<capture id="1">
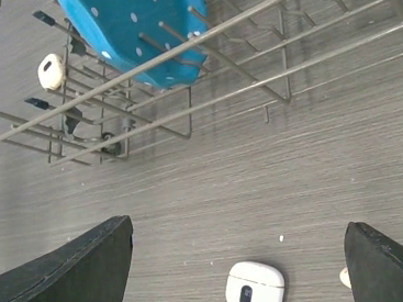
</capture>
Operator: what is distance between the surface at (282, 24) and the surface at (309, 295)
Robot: roughly 251 mm
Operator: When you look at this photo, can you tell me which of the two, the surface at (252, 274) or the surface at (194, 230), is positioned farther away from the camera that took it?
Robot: the surface at (194, 230)
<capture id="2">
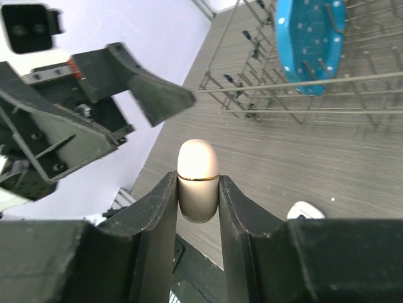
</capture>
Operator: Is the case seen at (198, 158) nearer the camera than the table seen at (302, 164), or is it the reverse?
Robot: the case
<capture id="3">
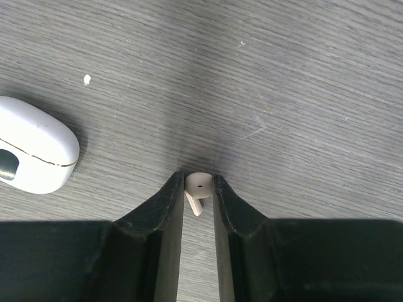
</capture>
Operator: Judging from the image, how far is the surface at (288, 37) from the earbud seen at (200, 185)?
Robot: roughly 91 mm
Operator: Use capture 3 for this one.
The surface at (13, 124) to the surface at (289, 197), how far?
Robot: roughly 156 mm
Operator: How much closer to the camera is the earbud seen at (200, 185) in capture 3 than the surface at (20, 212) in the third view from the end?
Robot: 511 mm
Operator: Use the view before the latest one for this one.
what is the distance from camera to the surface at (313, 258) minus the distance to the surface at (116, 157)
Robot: roughly -791 mm
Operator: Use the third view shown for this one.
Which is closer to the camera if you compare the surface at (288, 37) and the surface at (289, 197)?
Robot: the surface at (288, 37)
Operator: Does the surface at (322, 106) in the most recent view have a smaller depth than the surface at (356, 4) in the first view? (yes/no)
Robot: yes
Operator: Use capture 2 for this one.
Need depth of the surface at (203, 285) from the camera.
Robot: roughly 466 mm
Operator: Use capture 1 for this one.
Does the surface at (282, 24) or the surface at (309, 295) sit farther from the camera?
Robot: the surface at (282, 24)
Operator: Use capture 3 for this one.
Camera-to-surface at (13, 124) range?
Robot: roughly 117 mm
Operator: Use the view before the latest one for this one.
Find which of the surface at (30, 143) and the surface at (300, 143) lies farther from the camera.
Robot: the surface at (300, 143)
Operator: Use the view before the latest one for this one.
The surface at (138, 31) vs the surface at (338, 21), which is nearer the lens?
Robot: the surface at (338, 21)
